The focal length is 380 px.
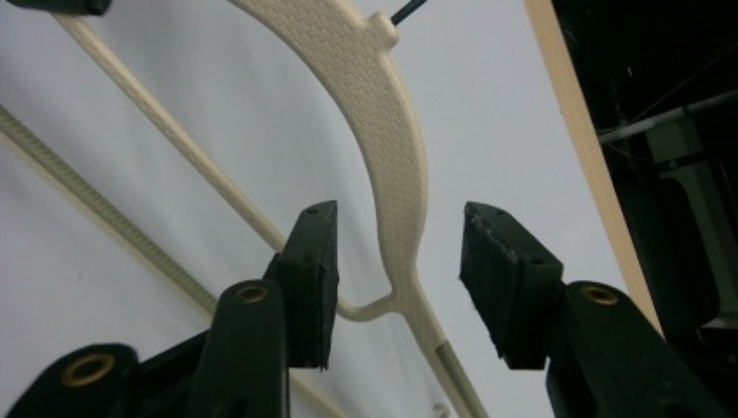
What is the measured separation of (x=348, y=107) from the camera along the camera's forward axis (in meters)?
0.08

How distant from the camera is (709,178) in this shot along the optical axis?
3.779 feet

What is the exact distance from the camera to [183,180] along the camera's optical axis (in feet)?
0.63

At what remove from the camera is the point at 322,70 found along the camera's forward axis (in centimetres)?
7.4

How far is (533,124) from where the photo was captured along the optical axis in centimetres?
35.8

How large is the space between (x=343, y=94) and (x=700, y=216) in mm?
1518

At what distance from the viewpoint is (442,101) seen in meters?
0.30

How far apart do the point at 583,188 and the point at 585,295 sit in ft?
1.17

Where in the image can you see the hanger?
(395, 131)

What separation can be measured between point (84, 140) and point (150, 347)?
0.328 feet

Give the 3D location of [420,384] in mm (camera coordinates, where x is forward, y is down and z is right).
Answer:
(236, 110, 33)

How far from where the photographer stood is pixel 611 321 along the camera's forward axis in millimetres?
60

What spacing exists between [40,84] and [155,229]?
0.08 metres

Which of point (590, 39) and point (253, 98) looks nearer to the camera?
point (253, 98)

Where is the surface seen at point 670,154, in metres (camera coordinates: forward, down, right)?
(1.319, -0.191, 1.064)

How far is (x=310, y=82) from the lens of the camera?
0.24 m

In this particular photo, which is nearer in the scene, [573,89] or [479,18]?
[479,18]
